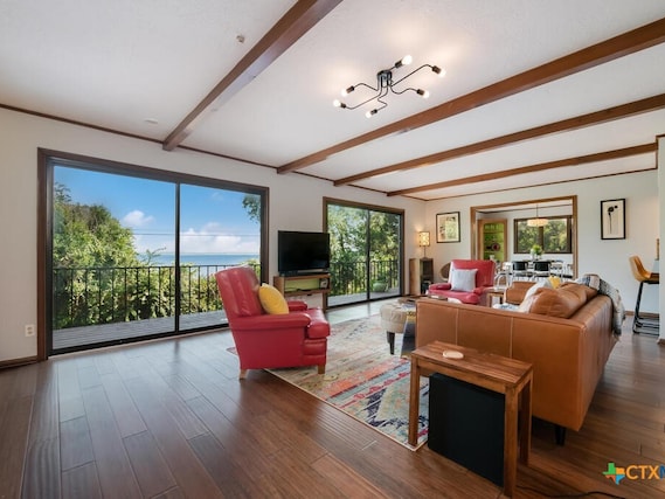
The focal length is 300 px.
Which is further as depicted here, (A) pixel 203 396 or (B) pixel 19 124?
(B) pixel 19 124

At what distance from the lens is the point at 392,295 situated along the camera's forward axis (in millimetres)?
7282

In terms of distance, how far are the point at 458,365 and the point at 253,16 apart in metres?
2.31

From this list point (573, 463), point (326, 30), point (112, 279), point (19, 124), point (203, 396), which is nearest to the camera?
point (573, 463)

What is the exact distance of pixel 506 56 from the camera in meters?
2.15

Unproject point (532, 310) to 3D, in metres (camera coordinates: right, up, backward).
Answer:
(1.24, -0.38, -1.86)

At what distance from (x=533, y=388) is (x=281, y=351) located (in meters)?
1.90

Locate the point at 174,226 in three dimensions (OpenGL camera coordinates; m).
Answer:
(-2.09, 0.31, -4.05)

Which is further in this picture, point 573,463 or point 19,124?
point 19,124

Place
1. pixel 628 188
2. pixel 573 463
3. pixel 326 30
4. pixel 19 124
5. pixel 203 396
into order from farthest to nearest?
1. pixel 628 188
2. pixel 19 124
3. pixel 203 396
4. pixel 326 30
5. pixel 573 463

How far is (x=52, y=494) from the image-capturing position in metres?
1.42

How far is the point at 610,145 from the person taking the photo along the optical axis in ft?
13.1

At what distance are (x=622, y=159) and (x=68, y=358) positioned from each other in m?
7.69

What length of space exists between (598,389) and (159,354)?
416cm

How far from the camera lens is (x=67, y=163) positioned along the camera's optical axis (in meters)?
3.34

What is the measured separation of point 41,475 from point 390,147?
4.28 meters

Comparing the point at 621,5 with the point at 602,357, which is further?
the point at 602,357

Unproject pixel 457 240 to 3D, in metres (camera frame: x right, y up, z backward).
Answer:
(3.11, 0.23, -7.50)

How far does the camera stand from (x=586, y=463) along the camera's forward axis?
1.61 meters

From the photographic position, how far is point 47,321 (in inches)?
126

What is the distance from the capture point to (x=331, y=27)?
1898mm

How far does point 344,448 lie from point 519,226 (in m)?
9.73

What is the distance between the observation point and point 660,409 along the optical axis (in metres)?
2.12
